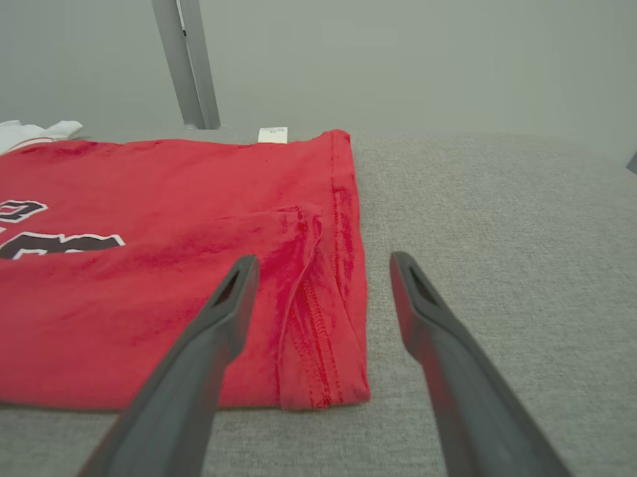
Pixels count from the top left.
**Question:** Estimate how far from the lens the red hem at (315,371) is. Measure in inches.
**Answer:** 5.2 in.

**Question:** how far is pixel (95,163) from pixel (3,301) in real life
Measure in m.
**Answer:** 0.152 m.

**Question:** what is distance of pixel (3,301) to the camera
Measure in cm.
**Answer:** 15.1 cm.

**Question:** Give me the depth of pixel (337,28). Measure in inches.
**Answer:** 21.6 in.

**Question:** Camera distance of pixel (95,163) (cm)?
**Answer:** 26.7 cm.

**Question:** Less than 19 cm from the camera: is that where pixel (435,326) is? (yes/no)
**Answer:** Yes.

